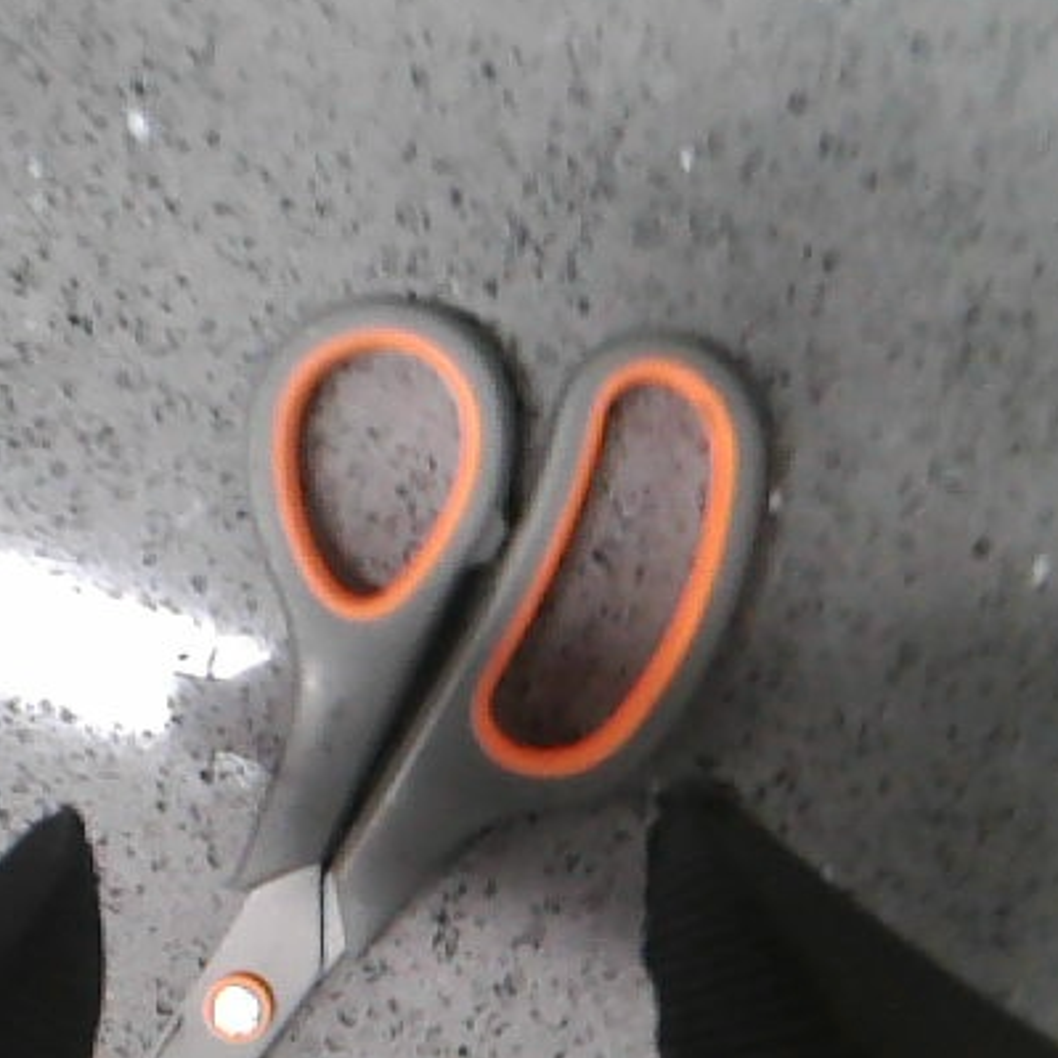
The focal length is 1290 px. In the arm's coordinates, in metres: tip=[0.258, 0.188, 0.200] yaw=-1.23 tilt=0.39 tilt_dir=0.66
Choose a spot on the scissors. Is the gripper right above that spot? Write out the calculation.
Scissors: at (401, 767)
Spot straight below the gripper: (453, 758)
Offset right in the picture ≈ -0.008 m
Offset up in the picture ≈ -0.002 m
Picture right, in the arm's axes = (cos(yaw), sin(yaw)) = (cos(-1.23), sin(-1.23)) = (0.334, -0.942)
Picture up, in the arm's axes = (-sin(yaw), cos(yaw)) = (0.942, 0.334)
Move = offset right · picture right + offset up · picture up = -0.008 · (0.334, -0.942) + (-0.002) · (0.942, 0.334) = (-0.005, 0.007) m
Goal = tip + move = (0.258, 0.188) + (-0.005, 0.007) = (0.253, 0.195) m
Length of the move = √((-0.005)² + 0.007²) = 0.009 m
Lined up (within 0.02 m)? 0.009 < 0.02, so yes
